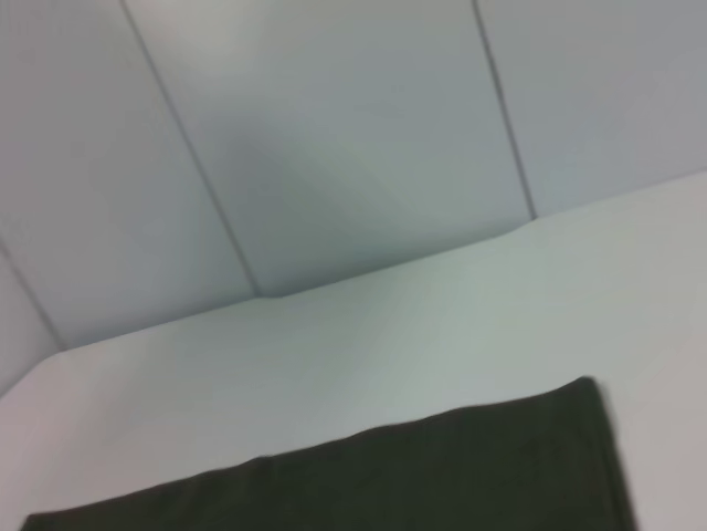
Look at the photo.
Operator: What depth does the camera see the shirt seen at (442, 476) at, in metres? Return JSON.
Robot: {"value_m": 0.482}
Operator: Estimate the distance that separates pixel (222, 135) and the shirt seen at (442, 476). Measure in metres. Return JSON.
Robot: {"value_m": 0.568}
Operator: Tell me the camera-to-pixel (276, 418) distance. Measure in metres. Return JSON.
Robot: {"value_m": 0.642}
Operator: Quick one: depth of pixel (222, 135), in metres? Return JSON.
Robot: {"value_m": 0.883}
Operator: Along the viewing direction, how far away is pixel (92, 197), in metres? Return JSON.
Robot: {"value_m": 0.971}
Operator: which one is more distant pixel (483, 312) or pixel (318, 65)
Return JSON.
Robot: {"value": "pixel (318, 65)"}
